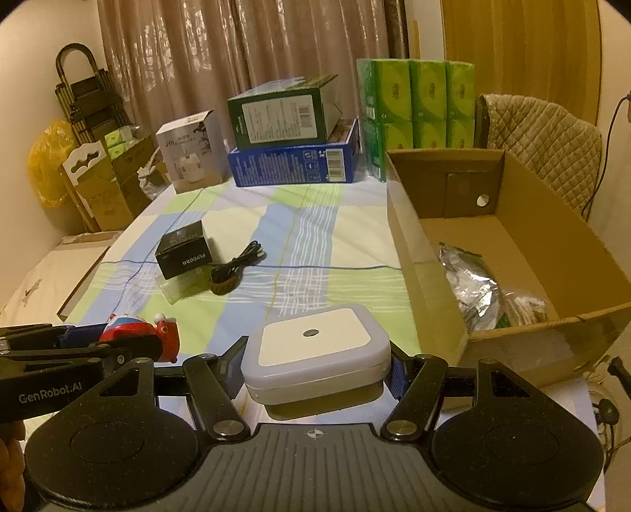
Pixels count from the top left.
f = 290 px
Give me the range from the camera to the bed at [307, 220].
From the lens, the bed at [307, 220] is about 52.2 centimeters away.

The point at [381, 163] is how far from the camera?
The point at [381, 163] lies at roughly 57.7 centimeters from the camera.

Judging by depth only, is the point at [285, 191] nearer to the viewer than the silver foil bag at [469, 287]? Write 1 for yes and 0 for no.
0

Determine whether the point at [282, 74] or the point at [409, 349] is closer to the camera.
Comparing the point at [282, 74] with the point at [409, 349], the nearer to the camera is the point at [409, 349].

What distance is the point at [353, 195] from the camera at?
Judging by eye, the point at [353, 195] is 57.2 centimeters from the camera.

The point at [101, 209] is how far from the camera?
The estimated depth of the point at [101, 209] from the camera is 114.2 centimeters.

